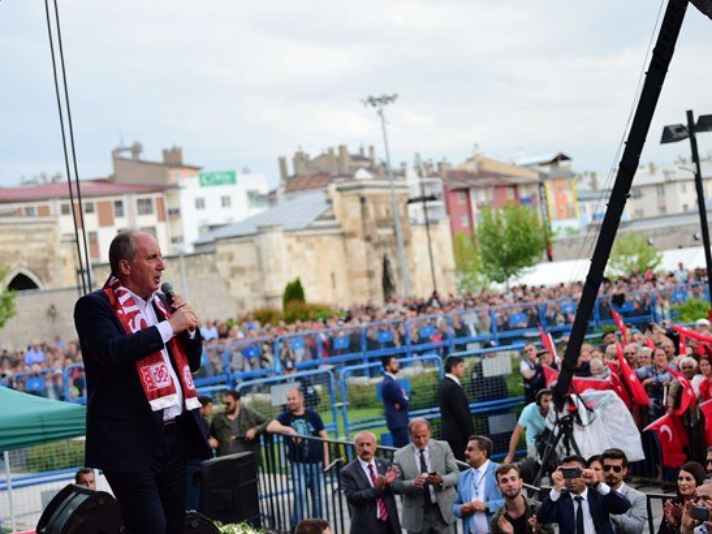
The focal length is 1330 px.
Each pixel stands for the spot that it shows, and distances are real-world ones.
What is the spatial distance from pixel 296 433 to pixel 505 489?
202 inches

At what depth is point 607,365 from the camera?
53.3 ft

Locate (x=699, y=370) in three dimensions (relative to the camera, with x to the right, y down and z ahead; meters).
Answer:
(3.67, 1.10, 14.15)

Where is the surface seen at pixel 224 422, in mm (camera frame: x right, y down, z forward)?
(-1477, 1748, 14969)

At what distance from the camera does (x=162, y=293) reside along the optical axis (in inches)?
228

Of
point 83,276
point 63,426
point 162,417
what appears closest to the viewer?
point 162,417

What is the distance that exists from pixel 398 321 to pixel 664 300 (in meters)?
6.06

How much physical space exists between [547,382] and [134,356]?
11273 millimetres

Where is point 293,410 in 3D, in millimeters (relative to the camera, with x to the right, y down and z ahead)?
(-704, 1620, 14990)

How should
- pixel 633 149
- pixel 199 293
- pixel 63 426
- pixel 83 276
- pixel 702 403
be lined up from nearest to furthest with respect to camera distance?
pixel 83 276
pixel 633 149
pixel 63 426
pixel 702 403
pixel 199 293

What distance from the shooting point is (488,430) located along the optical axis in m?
19.1

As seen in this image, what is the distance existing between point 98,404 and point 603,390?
10786 millimetres

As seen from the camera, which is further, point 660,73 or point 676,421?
point 676,421

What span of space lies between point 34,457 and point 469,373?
6.32 m

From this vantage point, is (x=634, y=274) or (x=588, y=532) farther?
(x=634, y=274)

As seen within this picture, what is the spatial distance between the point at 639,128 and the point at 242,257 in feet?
231

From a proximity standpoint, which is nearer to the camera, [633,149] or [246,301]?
[633,149]

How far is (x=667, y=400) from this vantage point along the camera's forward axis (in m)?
14.2

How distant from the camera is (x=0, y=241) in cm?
7277

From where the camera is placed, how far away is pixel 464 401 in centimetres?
1595

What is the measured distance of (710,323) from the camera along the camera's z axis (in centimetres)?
1720

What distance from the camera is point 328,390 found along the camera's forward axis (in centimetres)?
2047

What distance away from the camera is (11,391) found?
11373 mm
